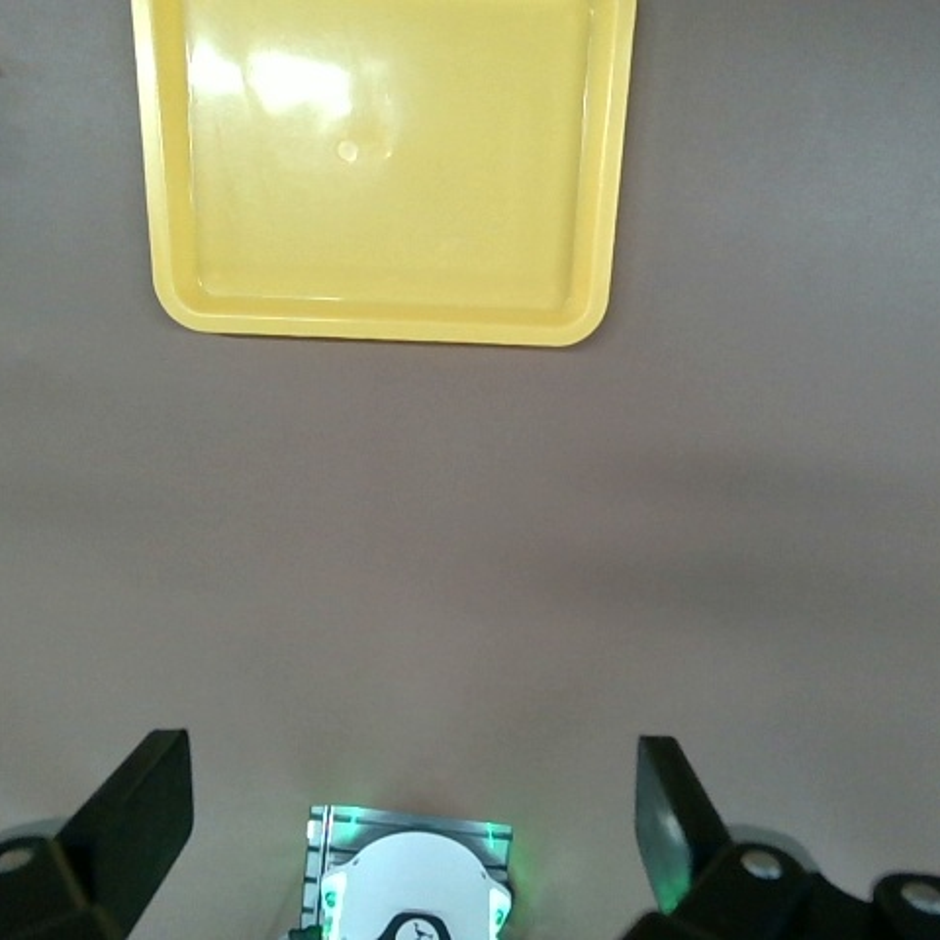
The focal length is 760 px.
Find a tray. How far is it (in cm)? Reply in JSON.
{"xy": [373, 167], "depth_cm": 55.5}
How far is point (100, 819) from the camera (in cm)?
11.6
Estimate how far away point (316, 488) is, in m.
0.625
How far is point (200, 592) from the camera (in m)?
0.652
